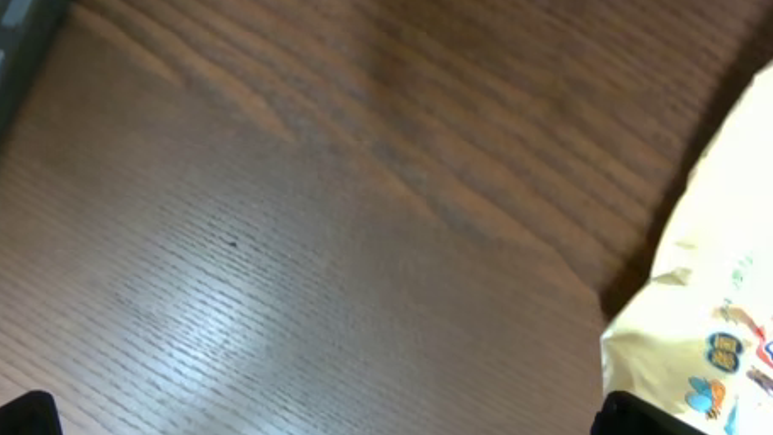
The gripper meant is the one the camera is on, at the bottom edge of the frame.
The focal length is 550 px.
**Question:** Could you estimate how far the packet seen at column 731, row 345 is from the fingertips of the gripper in centimetres? A rough figure will do. Format: JSON
**Answer:** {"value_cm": 21}

